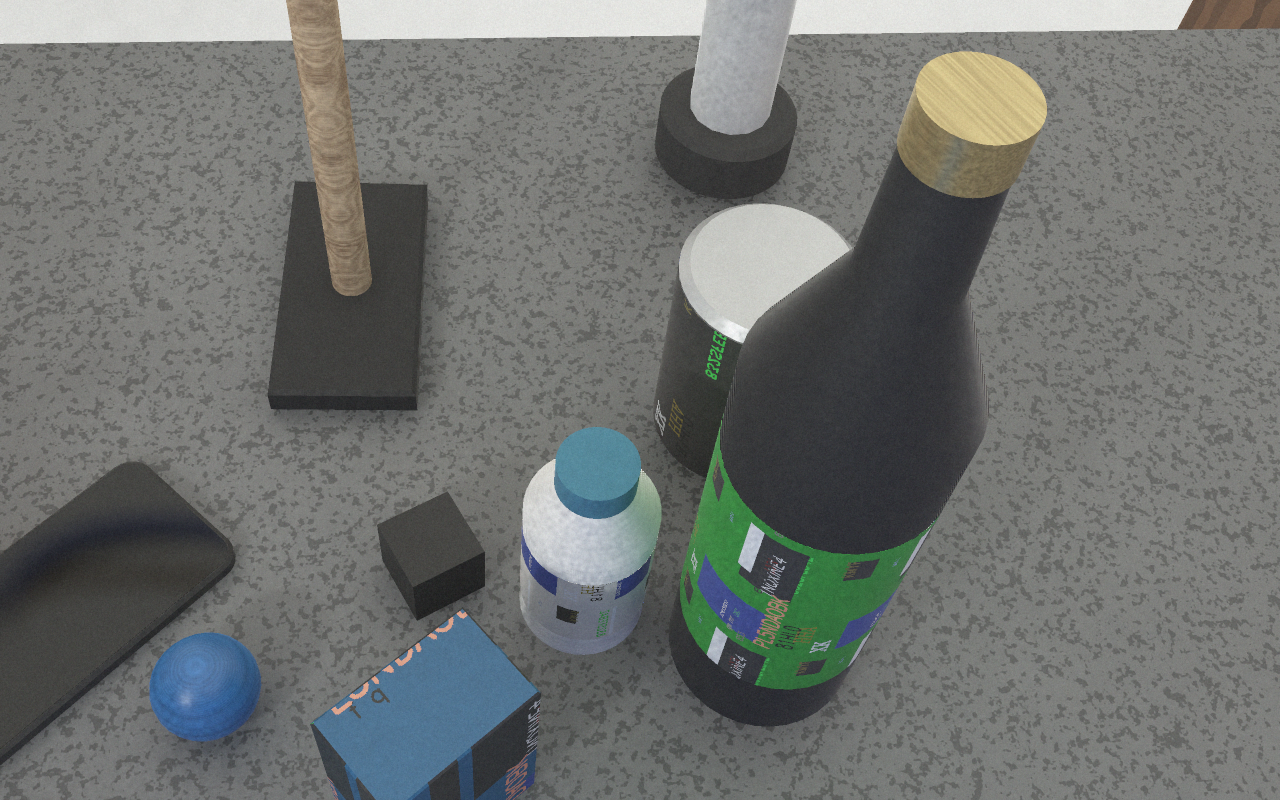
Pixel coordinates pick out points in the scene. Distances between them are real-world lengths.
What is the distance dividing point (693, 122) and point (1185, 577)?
315mm

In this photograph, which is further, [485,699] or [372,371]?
[372,371]

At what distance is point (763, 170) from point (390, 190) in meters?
0.186

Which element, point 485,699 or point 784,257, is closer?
point 485,699

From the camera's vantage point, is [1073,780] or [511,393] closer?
[1073,780]

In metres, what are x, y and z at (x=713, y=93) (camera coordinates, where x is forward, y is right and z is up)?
(0.641, 0.036, 0.149)

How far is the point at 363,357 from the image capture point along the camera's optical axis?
588 millimetres

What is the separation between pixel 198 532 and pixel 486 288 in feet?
0.587

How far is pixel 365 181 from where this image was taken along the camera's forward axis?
0.666 m

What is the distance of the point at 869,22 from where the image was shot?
6.361 ft

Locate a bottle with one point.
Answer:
(853, 413)

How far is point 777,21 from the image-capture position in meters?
0.604

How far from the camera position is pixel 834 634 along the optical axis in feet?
1.486

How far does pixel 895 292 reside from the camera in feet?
1.096

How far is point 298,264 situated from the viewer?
0.614 m

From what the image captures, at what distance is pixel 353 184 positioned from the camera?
550 mm

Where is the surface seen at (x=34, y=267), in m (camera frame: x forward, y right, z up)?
(0.617, -0.283, 0.062)

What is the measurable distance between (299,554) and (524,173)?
237 millimetres
